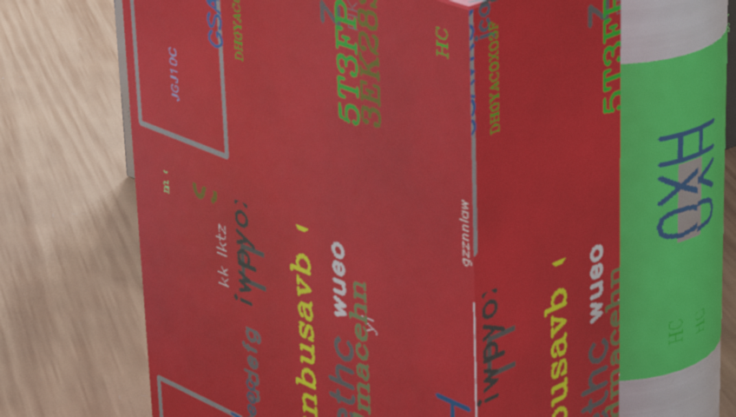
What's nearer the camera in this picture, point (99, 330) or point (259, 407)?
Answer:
point (259, 407)
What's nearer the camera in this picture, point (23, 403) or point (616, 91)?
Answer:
point (616, 91)
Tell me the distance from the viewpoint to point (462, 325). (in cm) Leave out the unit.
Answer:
76.9
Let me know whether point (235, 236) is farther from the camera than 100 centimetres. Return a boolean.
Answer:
false
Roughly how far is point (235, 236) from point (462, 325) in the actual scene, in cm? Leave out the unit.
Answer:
10.1
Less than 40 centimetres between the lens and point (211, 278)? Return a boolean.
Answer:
false
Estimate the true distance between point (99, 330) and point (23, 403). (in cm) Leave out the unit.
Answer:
6.3
